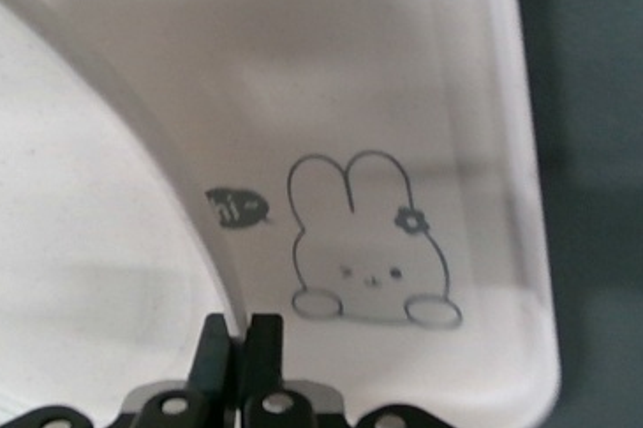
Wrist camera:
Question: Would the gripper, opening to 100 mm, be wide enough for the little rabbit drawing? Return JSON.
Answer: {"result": true}

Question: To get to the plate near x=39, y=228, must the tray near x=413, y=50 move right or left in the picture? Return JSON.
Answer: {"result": "left"}

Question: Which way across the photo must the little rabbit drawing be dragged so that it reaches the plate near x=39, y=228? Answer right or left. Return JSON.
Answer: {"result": "left"}

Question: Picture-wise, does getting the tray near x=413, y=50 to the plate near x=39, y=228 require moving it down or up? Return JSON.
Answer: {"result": "down"}

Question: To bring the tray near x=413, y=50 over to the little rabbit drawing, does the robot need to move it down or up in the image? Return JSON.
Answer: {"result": "down"}

